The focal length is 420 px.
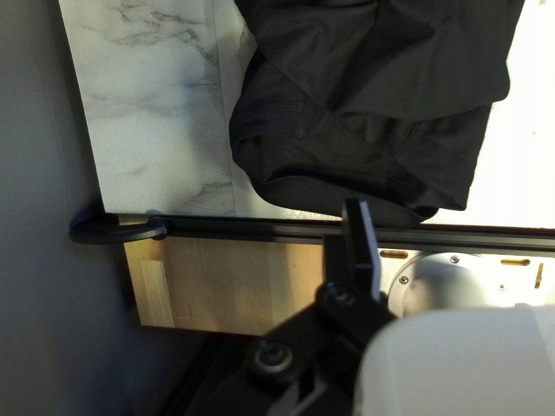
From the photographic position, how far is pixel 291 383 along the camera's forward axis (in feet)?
0.296

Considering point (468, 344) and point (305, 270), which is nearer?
point (468, 344)

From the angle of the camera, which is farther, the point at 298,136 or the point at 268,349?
the point at 298,136

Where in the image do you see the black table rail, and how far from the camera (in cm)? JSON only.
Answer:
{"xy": [244, 229], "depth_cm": 45.1}

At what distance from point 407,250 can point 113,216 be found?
13.30 inches

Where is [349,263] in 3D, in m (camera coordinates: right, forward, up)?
(0.019, 0.108, -0.015)

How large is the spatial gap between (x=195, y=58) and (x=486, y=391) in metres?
0.405

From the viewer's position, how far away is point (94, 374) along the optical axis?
20.98 inches

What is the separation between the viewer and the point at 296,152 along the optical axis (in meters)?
0.391

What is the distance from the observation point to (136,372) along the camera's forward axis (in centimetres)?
61.6

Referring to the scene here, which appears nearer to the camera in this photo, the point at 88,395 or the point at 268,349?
the point at 268,349

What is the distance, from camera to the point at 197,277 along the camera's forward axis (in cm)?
51.3

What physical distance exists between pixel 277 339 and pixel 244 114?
0.277 metres

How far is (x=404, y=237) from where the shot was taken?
0.413 metres

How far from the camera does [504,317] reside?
0.072 metres

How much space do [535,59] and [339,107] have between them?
170mm

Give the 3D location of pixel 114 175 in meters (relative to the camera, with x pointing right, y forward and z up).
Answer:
(-0.180, 0.478, 0.036)

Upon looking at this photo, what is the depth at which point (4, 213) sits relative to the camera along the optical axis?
413 mm
